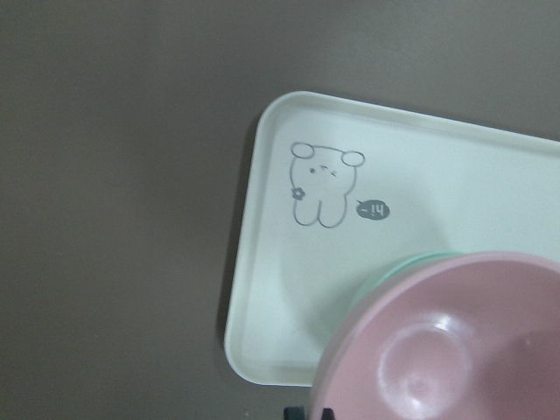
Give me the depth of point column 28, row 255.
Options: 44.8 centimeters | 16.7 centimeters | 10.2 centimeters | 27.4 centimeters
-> 27.4 centimeters
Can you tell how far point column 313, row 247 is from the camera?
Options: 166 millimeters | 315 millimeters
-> 315 millimeters
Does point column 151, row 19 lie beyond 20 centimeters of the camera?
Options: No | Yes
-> Yes
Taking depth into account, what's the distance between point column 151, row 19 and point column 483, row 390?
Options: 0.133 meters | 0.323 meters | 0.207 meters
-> 0.323 meters
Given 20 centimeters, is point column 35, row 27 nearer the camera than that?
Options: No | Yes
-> No
